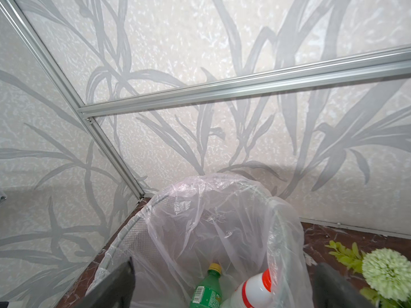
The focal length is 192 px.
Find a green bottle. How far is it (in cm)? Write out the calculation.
Location: (204, 296)
Opposite edges: (193, 294), (221, 303)
Span in pixels = √((221 - 193)² + (303 - 294)²) = 29 px
Actual span ≈ 5.9 cm
Distance = focal length · actual span / span in pixels = 192 · 5.9 / 29 = 39.1 cm
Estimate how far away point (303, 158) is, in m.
0.46
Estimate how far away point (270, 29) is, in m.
0.33
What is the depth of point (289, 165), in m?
0.49
